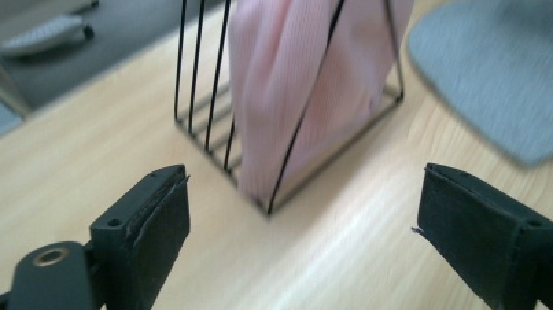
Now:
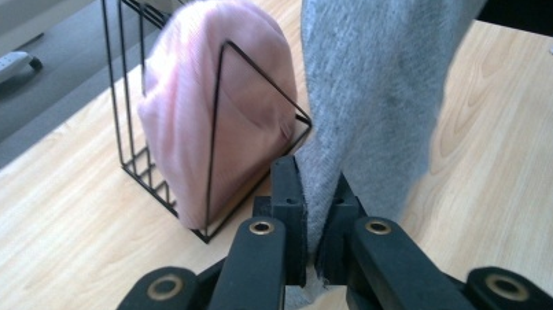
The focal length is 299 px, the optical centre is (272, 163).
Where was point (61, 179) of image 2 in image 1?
[107, 126]
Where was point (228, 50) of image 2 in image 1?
out of view
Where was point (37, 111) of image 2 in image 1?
[84, 77]
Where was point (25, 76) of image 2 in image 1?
[77, 42]
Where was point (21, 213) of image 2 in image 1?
[61, 156]
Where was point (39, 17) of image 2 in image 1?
out of view
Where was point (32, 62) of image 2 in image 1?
[85, 29]
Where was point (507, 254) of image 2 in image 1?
out of view
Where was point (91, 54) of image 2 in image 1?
[141, 27]
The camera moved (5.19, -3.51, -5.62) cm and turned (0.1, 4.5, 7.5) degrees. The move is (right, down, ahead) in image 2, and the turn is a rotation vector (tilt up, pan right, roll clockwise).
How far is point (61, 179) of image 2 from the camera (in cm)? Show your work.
In image 1: (107, 126)
Lens distortion: small
Without the rotation = (107, 126) rotated by (-0.1, -4.5, -7.5) degrees = (71, 149)
Disparity in y = 149 - 179 = -30 px
Pixels from centre = 149 - 163 = -14 px
Depth = (focal length * move down - pixels from centre * move ahead) / disparity = (299 * (-3.51) - (-14) * (-5.62)) / (-30) = (-1049.49 - 78.68) / (-30) = -1128.17 / (-30) = 37.6 cm
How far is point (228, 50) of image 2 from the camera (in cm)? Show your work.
In image 1: out of view, so can't triangulate
Depth ≈ 20.2 cm
